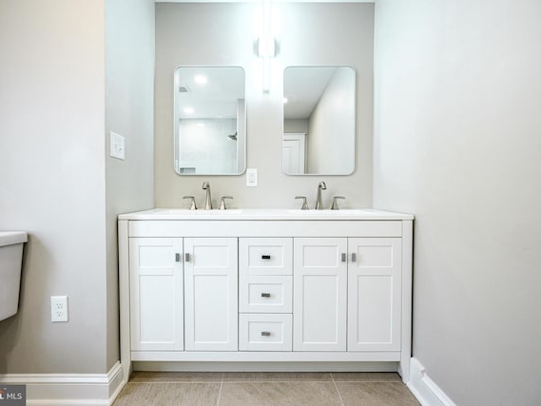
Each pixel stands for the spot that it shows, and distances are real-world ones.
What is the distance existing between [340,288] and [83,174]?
1.32 meters

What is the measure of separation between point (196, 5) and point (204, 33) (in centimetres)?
20

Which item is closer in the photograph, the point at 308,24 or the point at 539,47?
the point at 539,47

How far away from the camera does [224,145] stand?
6.18 feet

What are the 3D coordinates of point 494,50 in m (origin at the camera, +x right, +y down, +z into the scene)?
(0.72, -0.49, 0.92)

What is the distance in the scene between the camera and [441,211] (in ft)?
3.91

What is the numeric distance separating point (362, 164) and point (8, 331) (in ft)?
6.95

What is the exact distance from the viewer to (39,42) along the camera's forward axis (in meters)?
1.20

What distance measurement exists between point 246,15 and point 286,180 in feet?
3.70

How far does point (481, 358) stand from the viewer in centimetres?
98

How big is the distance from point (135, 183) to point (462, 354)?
1.71m

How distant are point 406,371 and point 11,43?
94.2 inches

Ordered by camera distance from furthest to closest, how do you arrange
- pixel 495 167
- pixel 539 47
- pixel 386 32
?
pixel 386 32 → pixel 495 167 → pixel 539 47

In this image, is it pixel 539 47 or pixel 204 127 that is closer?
pixel 539 47

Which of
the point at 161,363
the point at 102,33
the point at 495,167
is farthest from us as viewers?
the point at 161,363

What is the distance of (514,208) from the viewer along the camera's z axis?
2.78 feet

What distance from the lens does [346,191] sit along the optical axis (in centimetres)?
192

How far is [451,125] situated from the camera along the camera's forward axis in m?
1.12

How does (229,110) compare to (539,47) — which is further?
(229,110)

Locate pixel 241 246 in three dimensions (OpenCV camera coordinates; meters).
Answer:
(-0.14, 0.22, 1.38)

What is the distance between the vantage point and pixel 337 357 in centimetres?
140

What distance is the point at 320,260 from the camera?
55.0 inches

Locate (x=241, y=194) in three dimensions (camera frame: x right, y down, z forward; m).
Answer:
(-0.21, -0.06, 1.91)
